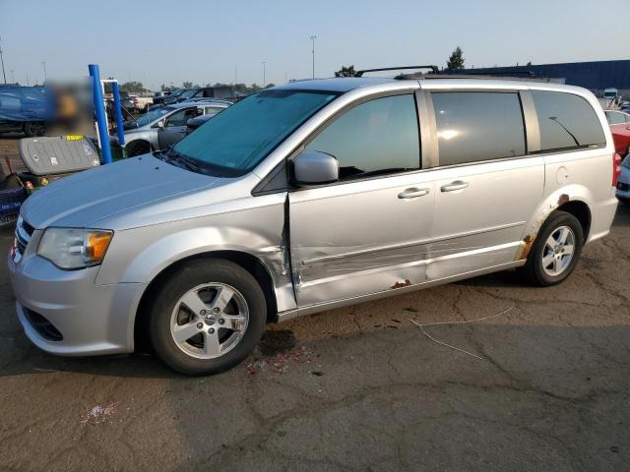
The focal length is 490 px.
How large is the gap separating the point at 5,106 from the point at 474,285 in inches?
807

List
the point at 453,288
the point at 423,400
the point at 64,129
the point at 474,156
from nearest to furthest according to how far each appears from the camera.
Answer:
the point at 423,400 → the point at 474,156 → the point at 453,288 → the point at 64,129

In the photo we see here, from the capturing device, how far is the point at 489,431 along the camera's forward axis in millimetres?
2594

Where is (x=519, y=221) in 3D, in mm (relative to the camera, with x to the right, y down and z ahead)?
(1636, -114, 3938)

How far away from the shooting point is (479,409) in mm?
2770

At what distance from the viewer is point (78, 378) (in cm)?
301

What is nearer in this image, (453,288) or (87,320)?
(87,320)

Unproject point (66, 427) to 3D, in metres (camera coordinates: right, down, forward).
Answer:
(-1.31, 1.01, 2.60)

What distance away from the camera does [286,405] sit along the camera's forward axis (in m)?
2.78

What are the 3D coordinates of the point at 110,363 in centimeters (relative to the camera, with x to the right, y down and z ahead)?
(-131, 82, 316)

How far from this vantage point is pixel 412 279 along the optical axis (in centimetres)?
357

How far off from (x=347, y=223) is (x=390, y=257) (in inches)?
18.0

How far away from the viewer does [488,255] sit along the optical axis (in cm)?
389

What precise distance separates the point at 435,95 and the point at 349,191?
3.46 ft

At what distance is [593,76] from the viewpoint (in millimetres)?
59500

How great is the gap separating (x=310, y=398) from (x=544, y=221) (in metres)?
2.59

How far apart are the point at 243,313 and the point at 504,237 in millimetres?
2192

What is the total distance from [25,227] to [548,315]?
3866 millimetres

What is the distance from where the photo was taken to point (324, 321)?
380 centimetres

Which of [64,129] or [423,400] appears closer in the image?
[423,400]

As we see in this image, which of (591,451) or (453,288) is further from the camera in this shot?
(453,288)

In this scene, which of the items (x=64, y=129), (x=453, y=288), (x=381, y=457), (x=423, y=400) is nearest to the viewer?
(x=381, y=457)

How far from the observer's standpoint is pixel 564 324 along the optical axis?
3836mm
